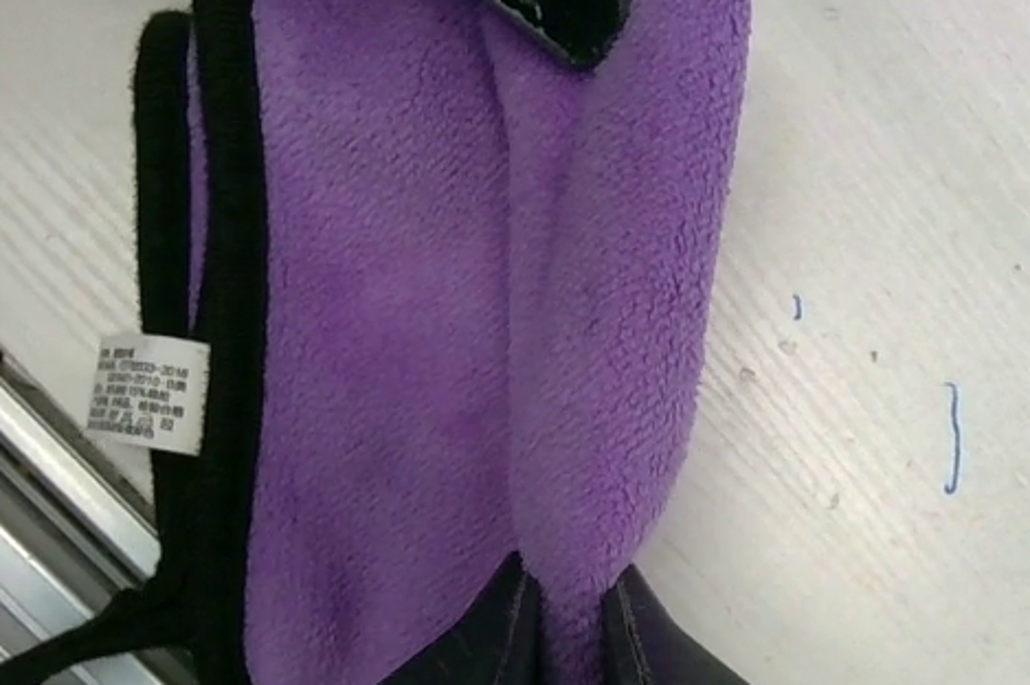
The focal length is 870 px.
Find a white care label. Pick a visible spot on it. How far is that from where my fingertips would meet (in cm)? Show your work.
Where the fingertips would meet: at (571, 576), depth ≈ 14.9 cm
White care label: at (150, 383), depth ≈ 16.3 cm
Ahead = object depth - fingertip depth = 16.3 - 14.9 = 1.4 cm
Right of the fingertips ≈ -8.0 cm
Down from the fingertips ≈ -3.5 cm
Total distance = √(ahead² + right² + down²) = √(1.4² + (-8.0)² + (-3.5)²) = 8.8 cm
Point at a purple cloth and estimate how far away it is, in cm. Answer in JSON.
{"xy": [497, 216], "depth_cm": 16.1}
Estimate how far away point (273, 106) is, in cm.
15.9
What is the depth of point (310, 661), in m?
0.162
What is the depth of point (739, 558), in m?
0.185
